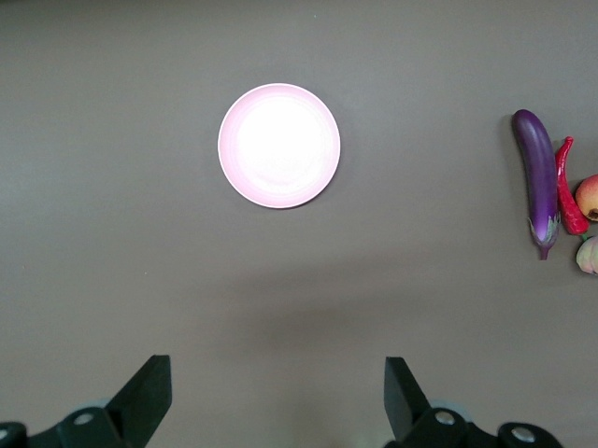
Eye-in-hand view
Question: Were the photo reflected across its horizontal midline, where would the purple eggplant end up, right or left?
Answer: right

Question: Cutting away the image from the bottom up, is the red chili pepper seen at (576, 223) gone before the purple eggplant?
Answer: yes

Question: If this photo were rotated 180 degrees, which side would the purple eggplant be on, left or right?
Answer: left

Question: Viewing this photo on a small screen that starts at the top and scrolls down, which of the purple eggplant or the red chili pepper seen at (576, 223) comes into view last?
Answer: the red chili pepper

